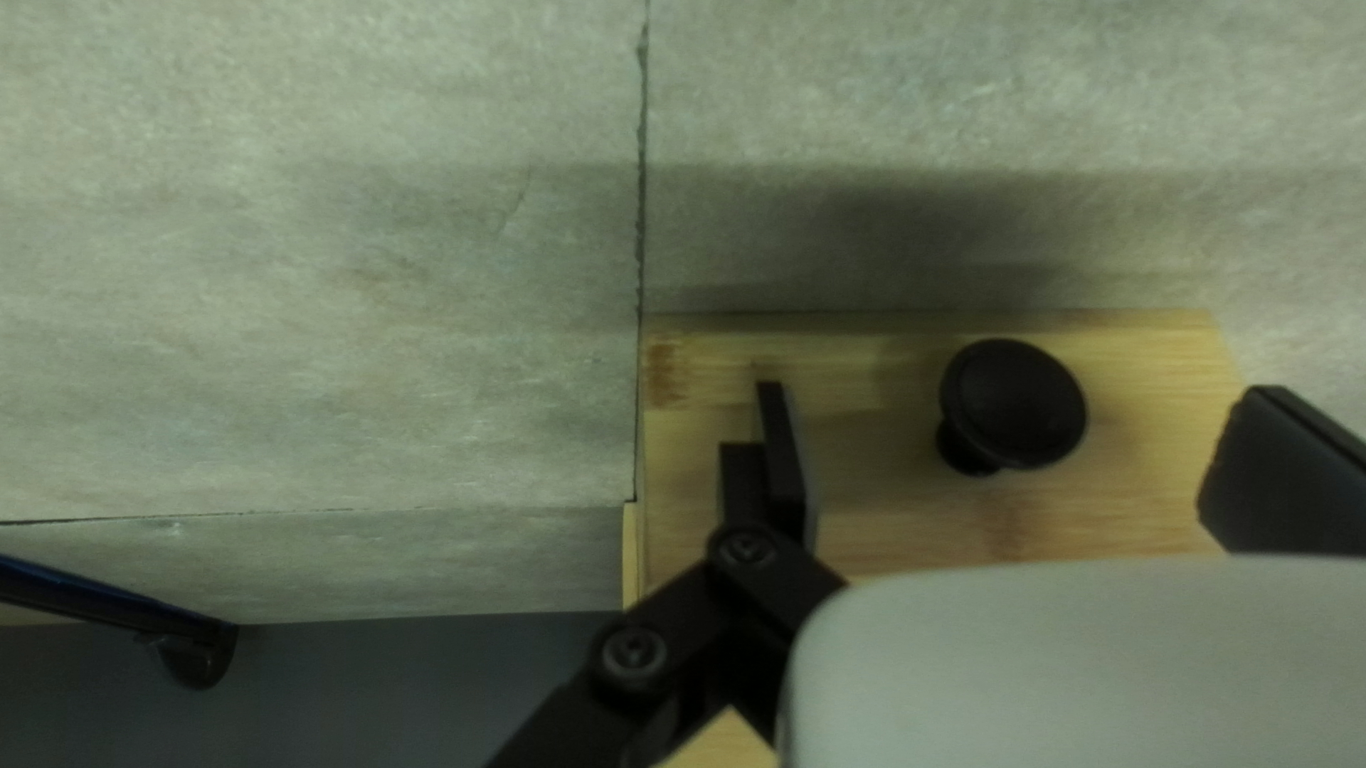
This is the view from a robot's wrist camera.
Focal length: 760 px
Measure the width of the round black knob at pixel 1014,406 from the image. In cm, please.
3.1cm.

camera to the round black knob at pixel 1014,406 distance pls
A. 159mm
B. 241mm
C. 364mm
A

